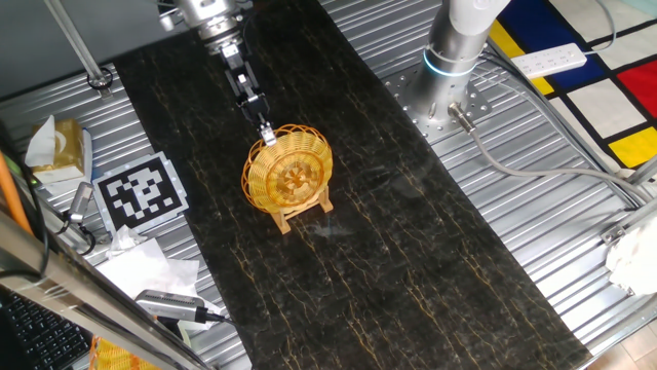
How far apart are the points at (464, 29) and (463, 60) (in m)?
0.090
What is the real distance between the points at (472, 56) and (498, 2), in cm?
15.1
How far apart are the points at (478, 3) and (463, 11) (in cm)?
3.2
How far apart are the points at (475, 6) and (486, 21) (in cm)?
5.2
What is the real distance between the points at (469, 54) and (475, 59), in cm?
3.7
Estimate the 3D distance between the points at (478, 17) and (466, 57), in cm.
11.2
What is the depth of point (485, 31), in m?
0.970
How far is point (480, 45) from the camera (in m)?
1.013
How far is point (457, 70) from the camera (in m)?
1.061
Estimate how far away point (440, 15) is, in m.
0.986
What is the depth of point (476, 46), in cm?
100.6
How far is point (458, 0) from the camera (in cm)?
89.0
